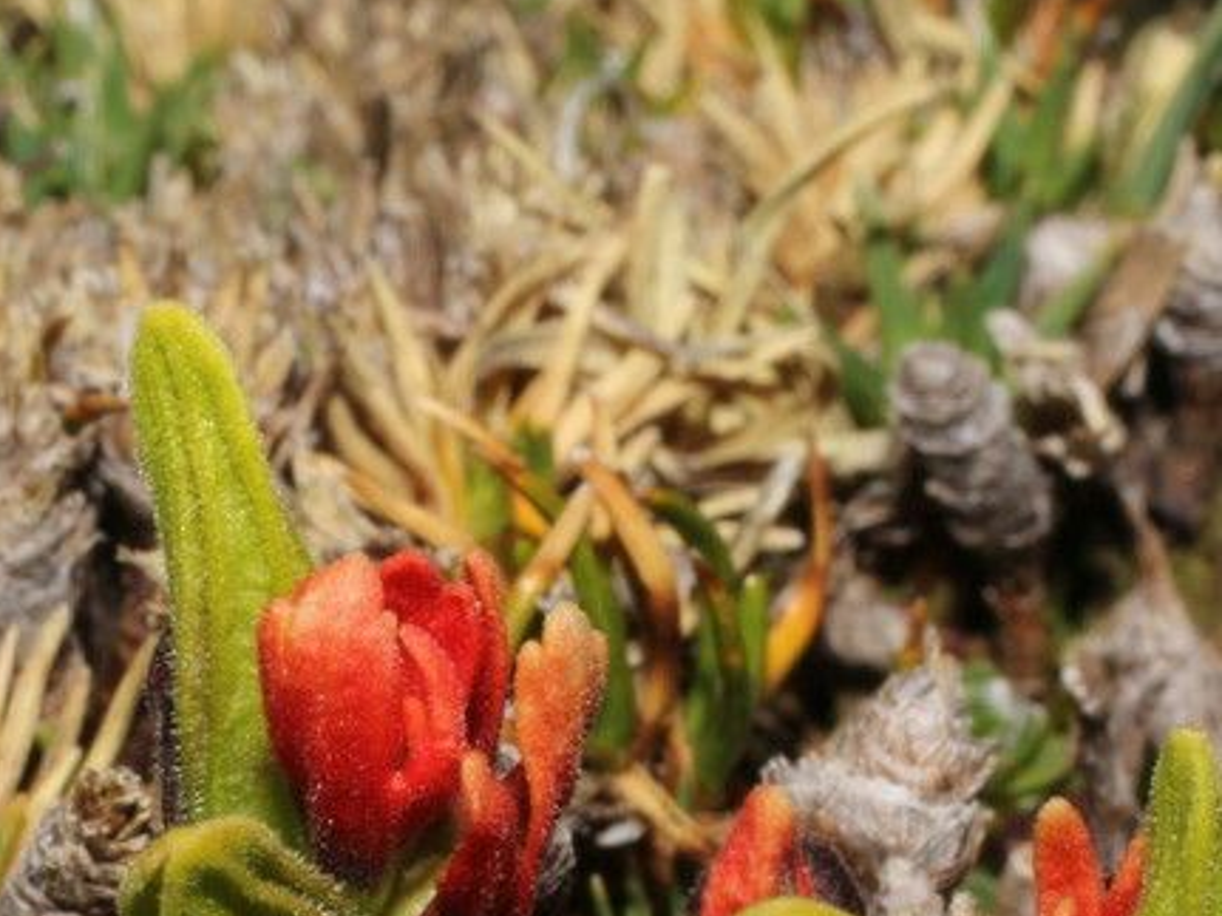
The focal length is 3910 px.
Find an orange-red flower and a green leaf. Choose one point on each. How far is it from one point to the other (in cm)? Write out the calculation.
Orange-red flower: pixel (429, 733), depth ~ 14.4 cm
Green leaf: pixel (211, 560), depth ~ 14.7 cm
Difference across the image ~ 1.0 cm
Depth difference = 14.7 - 14.4 = 0.3 cm
Distance = sqrt(difference across the image**2 + depth difference**2) = sqrt(1.0**2 + 0.3**2) = 1.0 cm
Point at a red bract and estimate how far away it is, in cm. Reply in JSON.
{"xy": [520, 792], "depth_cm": 14.9}
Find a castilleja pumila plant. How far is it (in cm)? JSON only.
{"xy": [330, 818], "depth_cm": 14.5}
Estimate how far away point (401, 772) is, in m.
0.144
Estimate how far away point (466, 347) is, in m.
0.207
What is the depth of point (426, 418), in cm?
20.2
